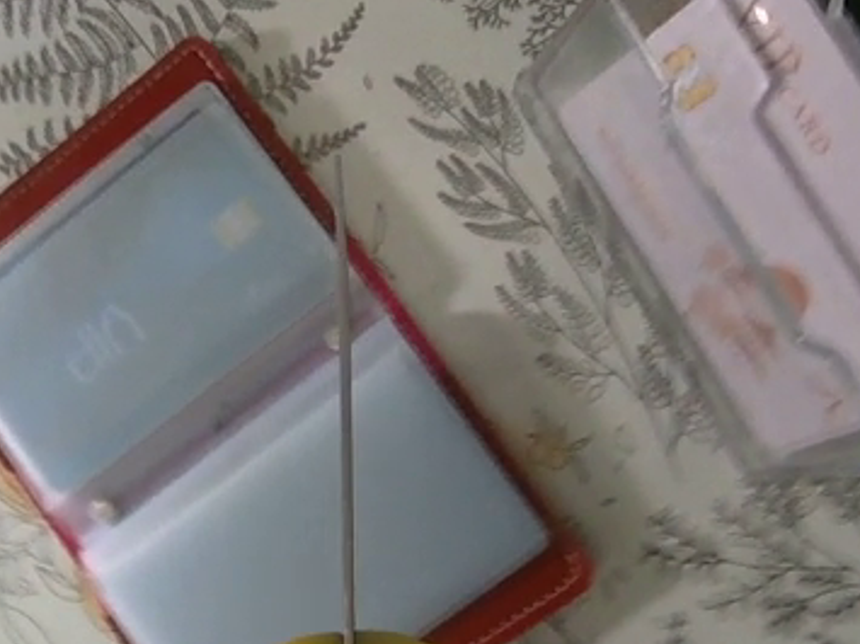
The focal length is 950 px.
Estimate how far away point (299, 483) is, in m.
0.218
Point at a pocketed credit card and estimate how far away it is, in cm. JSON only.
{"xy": [175, 260], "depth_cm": 22.4}
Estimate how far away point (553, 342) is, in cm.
21.6
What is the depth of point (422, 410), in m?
0.213
